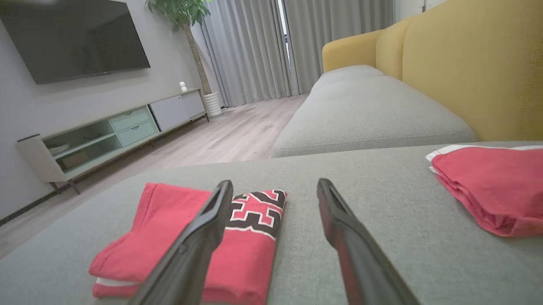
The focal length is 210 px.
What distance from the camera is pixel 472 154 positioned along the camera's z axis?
0.833 feet

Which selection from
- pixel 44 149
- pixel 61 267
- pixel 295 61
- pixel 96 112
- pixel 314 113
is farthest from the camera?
pixel 295 61

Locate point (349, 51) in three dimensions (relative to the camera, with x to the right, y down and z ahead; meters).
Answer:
(0.890, -1.341, 2.354)

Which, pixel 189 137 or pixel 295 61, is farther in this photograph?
pixel 295 61

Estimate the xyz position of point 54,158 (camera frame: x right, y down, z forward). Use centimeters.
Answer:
(-163.0, -7.9, 150.4)

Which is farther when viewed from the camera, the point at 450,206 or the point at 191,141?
the point at 191,141

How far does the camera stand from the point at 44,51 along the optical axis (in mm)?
1579

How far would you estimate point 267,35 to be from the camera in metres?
3.331

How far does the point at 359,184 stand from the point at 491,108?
0.457m

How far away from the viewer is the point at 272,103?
3.377m

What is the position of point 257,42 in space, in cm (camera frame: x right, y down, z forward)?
(-23.8, -209.9, 342.5)

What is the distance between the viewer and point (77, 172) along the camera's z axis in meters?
1.617

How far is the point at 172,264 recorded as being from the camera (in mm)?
62

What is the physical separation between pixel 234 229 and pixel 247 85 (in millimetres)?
3950

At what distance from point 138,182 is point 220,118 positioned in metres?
2.755

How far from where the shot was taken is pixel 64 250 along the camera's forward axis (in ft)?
1.070

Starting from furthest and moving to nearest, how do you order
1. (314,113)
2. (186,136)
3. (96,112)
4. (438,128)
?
(186,136) → (96,112) → (314,113) → (438,128)

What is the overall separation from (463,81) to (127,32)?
302.2 cm

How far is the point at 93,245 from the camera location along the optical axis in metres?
0.318

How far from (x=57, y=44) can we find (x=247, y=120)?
1.858 meters

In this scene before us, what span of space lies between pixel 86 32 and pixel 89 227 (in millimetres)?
2491

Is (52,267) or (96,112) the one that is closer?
(52,267)

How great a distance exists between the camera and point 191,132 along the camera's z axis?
8.975ft
